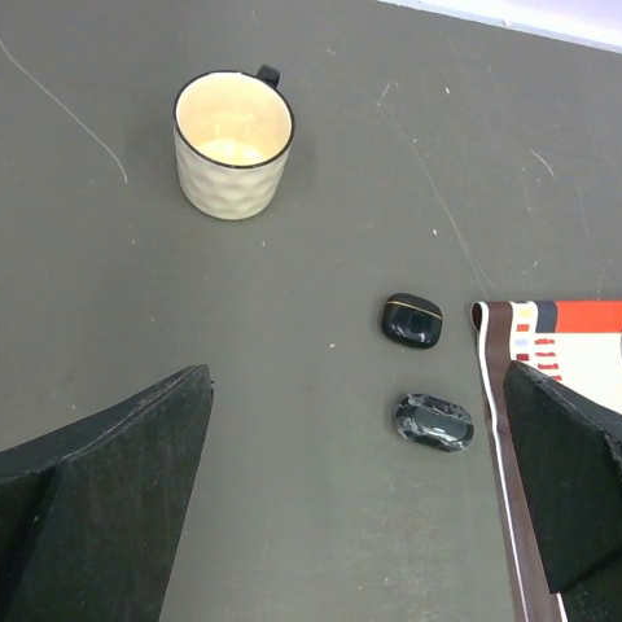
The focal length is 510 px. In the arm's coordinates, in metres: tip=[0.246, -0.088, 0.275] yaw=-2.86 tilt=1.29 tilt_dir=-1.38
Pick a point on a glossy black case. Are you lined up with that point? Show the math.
Glossy black case: pixel (412, 320)
Going straight down, the gripper lands at: (255, 467)
Error right in the picture ≈ 0.121 m
Error up in the picture ≈ 0.122 m
Picture right, in the arm's axes = (cos(yaw), sin(yaw)) = (cos(-2.86), sin(-2.86)) = (-0.961, -0.278)
Picture up, in the arm's axes = (-sin(yaw), cos(yaw)) = (0.278, -0.961)
Move = error right × picture right + error up × picture up = 0.121 × (-0.961, -0.278) + 0.122 × (0.278, -0.961) = (-0.082, -0.151) m
New position = tip + move = (0.246, -0.088) + (-0.082, -0.151) = (0.164, -0.239) m
Distance to move = √((-0.082)² + (-0.151)²) = 0.172 m
Lined up (within 0.02 m)? 0.172 ≥ 0.02, so no
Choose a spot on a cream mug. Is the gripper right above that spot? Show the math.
Cream mug: pixel (233, 140)
Going straight down, the gripper lands at: (255, 467)
Error right in the picture ≈ -0.044 m
Error up in the picture ≈ 0.258 m
Picture right, in the arm's axes = (cos(yaw), sin(yaw)) = (cos(-2.86), sin(-2.86)) = (-0.961, -0.278)
Picture up, in the arm's axes = (-sin(yaw), cos(yaw)) = (0.278, -0.961)
Move = error right × picture right + error up × picture up = -0.044 × (-0.961, -0.278) + 0.258 × (0.278, -0.961) = (0.114, -0.236) m
New position = tip + move = (0.246, -0.088) + (0.114, -0.236) = (0.360, -0.324) m
Distance to move = √(0.114² + (-0.236)²) = 0.262 m
Lined up (within 0.02 m)? 0.262 ≥ 0.02, so no
